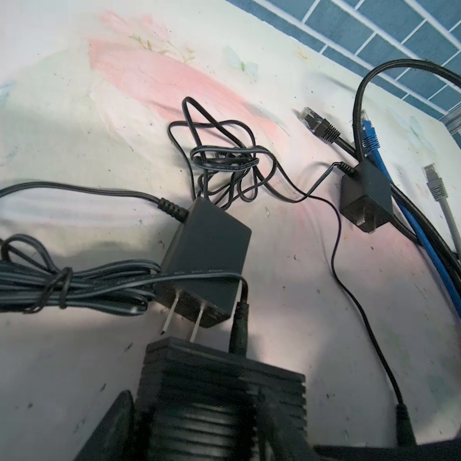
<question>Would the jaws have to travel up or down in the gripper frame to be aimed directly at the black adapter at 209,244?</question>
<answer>up</answer>
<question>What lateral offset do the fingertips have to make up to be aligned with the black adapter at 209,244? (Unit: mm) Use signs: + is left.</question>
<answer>-9</answer>
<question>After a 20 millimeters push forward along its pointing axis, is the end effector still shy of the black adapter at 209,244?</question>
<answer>Yes.</answer>
